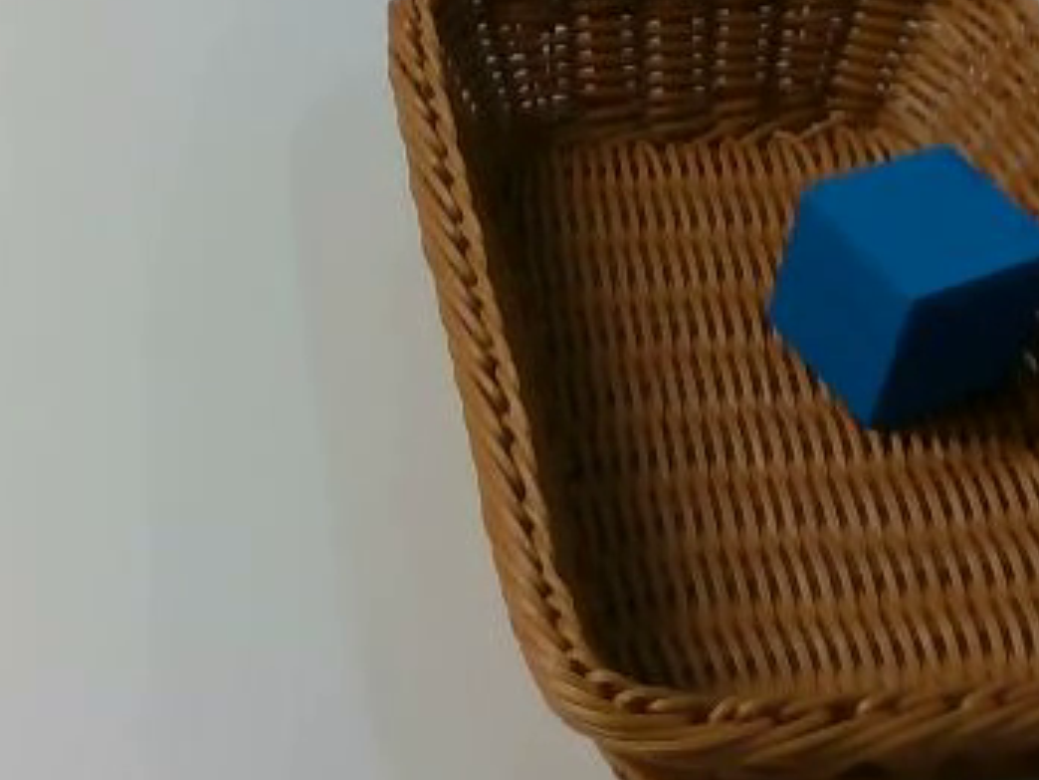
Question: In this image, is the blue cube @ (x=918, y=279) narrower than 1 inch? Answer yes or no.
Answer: no

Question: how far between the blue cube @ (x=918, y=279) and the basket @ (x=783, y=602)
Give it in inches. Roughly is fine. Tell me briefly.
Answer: 4 inches

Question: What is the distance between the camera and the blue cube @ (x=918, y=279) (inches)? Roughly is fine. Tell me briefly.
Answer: Looks like 19 inches.

